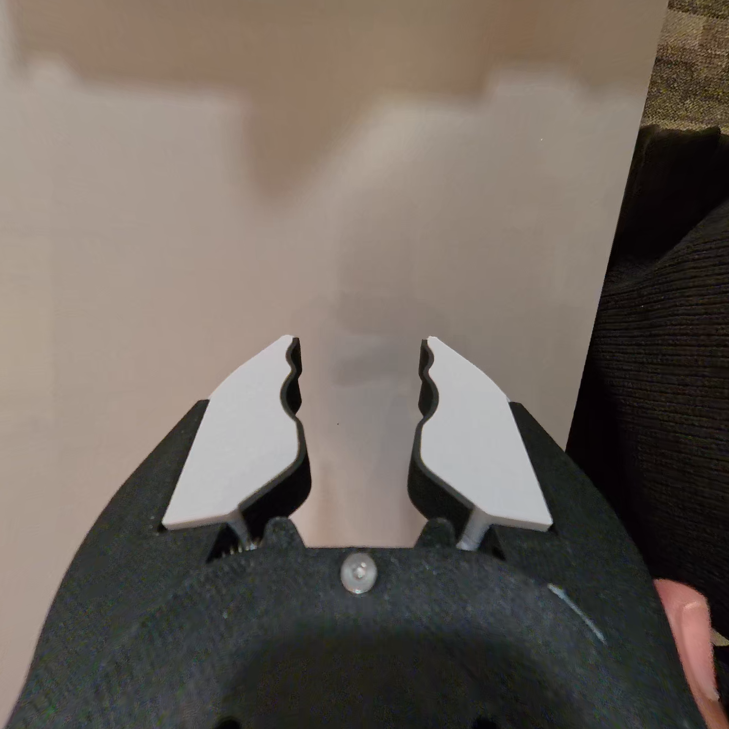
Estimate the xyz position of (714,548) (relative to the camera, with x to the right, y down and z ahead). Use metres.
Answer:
(0.214, 0.112, 0.187)

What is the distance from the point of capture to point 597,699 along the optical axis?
0.04 meters

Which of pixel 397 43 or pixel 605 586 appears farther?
pixel 397 43

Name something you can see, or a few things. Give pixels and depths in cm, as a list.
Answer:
- plain pale table (158, 236): 20.2 cm

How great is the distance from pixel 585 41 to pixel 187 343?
12.50 inches

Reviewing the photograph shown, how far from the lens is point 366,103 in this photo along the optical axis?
19.2 centimetres

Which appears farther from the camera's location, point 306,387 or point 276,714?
point 306,387

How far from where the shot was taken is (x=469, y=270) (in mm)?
207

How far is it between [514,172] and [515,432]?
193 mm

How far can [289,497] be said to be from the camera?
71 millimetres

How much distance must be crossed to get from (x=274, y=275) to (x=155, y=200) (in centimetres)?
8.9

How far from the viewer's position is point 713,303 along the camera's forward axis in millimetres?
189

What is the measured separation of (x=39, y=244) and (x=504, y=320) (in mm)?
315

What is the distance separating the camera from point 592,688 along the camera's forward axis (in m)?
0.04

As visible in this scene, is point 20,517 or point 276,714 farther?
point 20,517

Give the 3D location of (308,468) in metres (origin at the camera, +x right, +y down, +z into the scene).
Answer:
(-0.014, 0.026, 0.078)

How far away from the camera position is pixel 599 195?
201 millimetres

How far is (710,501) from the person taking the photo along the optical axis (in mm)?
188
